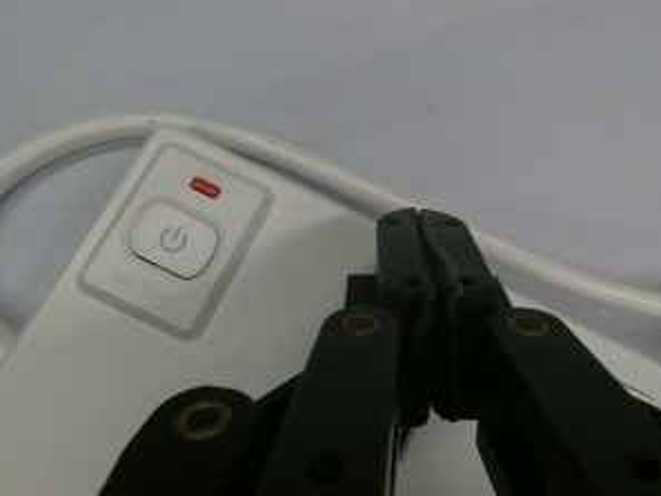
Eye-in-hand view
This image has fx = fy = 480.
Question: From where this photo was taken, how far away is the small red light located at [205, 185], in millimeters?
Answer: ~114 mm.

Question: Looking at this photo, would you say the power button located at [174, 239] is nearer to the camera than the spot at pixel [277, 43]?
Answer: Yes.

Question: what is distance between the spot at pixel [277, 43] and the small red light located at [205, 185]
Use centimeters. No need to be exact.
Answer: ~6 cm.

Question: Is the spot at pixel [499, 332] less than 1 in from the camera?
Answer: No.

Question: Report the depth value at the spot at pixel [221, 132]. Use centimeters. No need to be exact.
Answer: ~14 cm.

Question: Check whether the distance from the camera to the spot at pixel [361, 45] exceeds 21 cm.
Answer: No.

